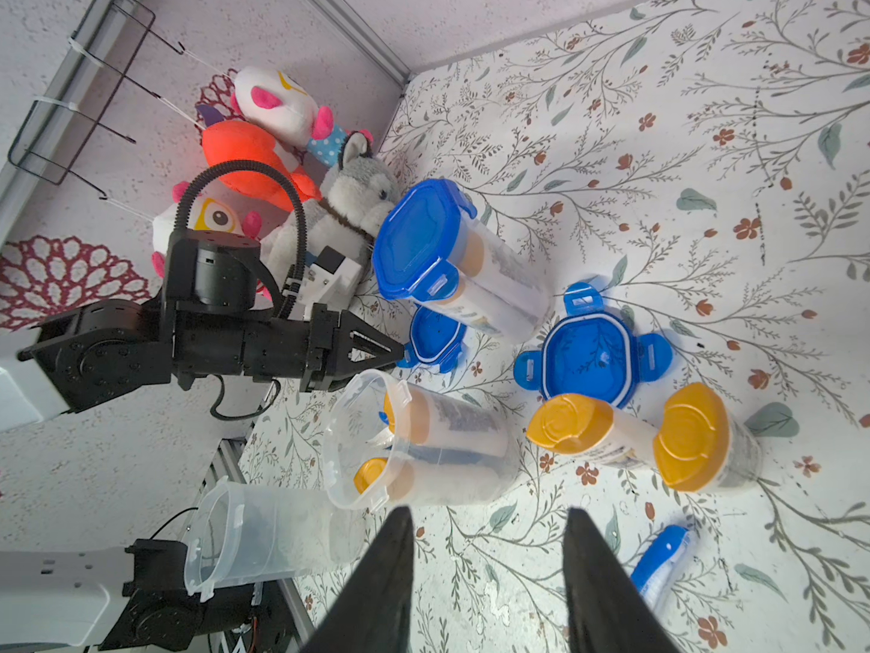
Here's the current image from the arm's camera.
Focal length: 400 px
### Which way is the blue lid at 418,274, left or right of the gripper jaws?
Left!

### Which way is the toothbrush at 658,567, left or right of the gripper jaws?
Right!

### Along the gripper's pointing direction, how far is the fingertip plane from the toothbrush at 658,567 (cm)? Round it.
9 centimeters more.

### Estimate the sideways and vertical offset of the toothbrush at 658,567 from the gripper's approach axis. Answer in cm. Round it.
Move 10 centimeters to the right and 15 centimeters down.

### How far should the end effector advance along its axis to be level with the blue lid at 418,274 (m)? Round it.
The blue lid at 418,274: 0.19 meters.

